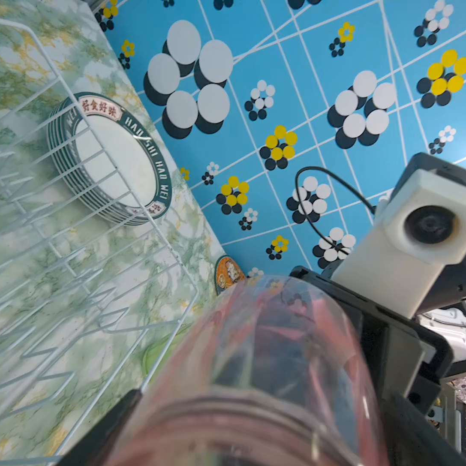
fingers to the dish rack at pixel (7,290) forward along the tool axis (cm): 18.5
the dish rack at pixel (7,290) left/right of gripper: left
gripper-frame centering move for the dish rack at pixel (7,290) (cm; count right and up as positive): [-25.9, -9.0]
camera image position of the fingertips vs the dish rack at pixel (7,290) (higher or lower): lower
